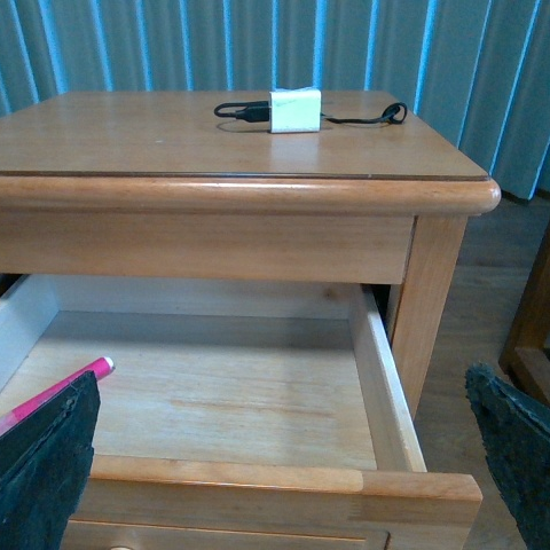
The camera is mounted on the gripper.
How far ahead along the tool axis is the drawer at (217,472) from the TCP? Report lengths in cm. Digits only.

7.5

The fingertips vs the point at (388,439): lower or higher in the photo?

higher

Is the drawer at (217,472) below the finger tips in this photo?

yes

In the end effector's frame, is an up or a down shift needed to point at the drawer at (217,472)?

down

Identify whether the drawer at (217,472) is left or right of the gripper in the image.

left

